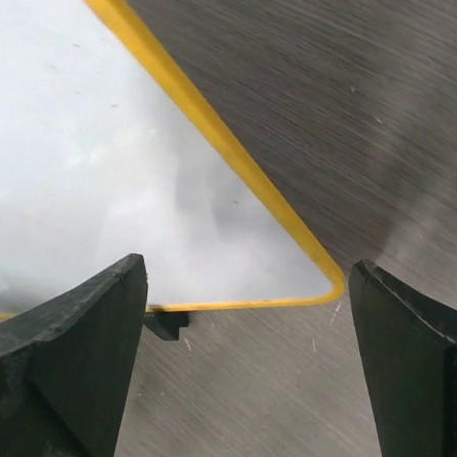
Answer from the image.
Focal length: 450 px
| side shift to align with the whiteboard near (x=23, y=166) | Left by 0.082 metres. |
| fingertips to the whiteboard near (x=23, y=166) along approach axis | 0.037 metres. |
